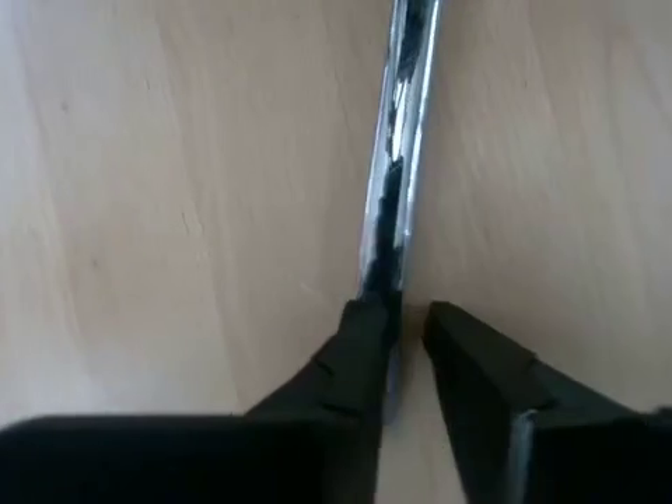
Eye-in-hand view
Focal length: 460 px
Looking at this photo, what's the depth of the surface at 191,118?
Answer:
11.7 cm
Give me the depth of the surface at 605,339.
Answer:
9.1 cm
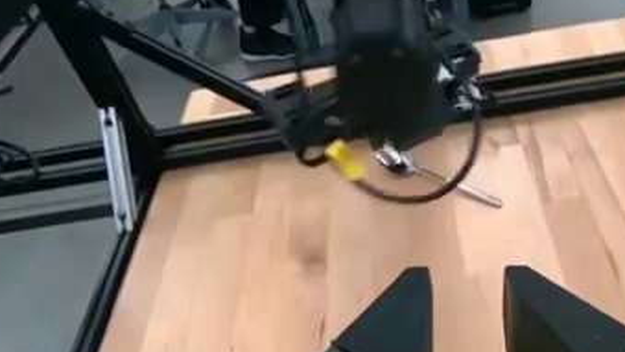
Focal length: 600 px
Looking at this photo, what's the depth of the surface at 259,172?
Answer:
79.0 cm
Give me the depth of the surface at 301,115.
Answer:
46.4 cm
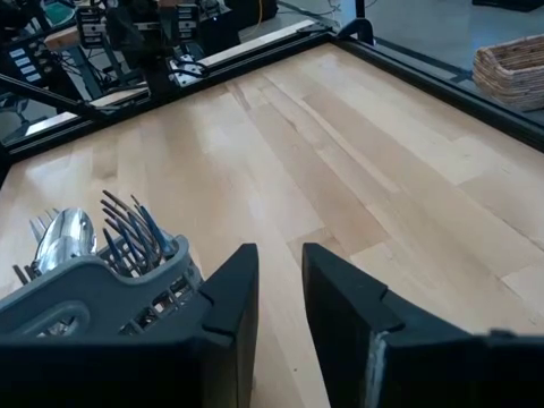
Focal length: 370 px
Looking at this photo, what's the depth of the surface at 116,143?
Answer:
66.4 cm
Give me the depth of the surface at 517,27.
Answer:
255.9 cm
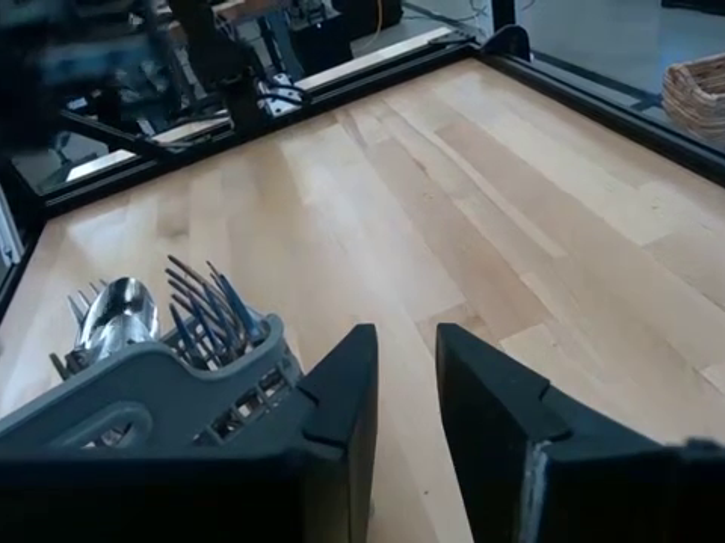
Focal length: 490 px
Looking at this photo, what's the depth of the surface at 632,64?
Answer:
249.1 cm
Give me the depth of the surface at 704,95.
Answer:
164.7 cm
